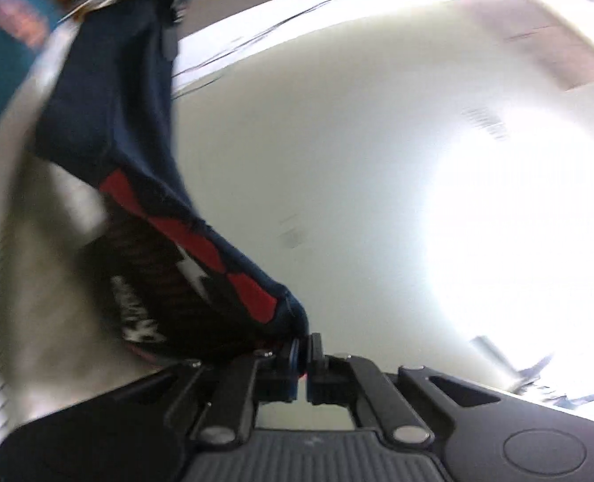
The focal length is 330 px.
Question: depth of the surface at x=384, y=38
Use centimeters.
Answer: 78.3 cm

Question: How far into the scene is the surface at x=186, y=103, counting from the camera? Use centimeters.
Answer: 85.0 cm

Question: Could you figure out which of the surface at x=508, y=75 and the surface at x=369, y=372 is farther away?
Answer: the surface at x=508, y=75

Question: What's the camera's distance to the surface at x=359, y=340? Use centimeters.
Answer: 53.7 cm

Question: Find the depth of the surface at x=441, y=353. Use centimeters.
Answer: 49.5 cm

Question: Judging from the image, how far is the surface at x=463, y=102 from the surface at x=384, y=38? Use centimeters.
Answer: 31.4 cm

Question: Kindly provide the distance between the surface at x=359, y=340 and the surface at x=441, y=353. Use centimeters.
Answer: 14.5 cm

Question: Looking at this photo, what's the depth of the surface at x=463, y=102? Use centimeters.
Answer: 65.4 cm

